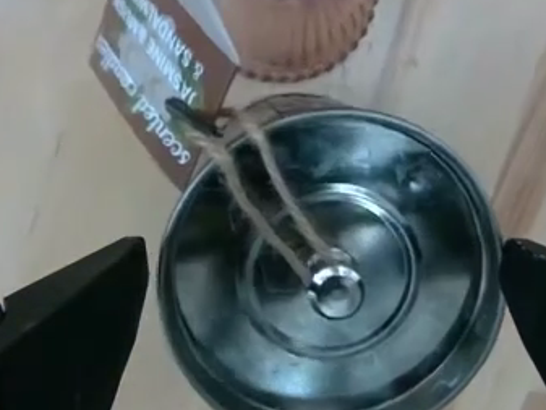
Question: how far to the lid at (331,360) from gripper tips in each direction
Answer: right: 0.0 inches, down: 0.8 inches, back: 0.2 inches

